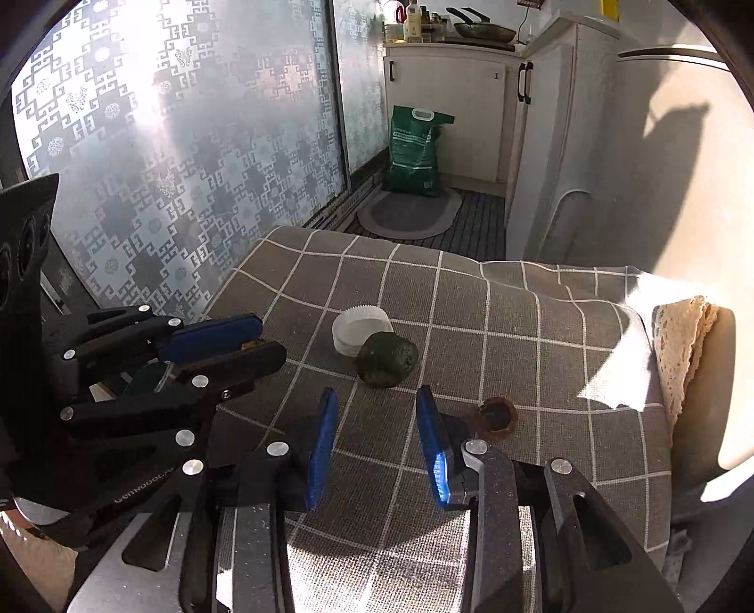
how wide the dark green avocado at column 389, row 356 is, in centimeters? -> 2.6
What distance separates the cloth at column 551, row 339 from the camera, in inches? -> 5.7
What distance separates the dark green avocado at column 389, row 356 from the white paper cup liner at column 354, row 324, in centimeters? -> 2.3
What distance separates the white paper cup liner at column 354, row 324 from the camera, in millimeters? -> 141
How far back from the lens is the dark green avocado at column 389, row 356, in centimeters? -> 13.3
